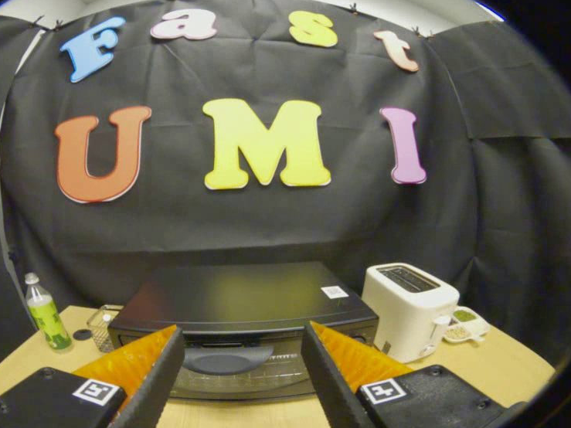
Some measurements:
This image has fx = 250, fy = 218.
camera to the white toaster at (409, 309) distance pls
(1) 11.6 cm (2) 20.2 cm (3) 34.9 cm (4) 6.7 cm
(3)
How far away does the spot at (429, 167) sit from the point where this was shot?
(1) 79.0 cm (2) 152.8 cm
(1)
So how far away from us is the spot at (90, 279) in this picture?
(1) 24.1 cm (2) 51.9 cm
(2)
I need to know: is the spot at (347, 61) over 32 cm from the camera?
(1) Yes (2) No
(1)
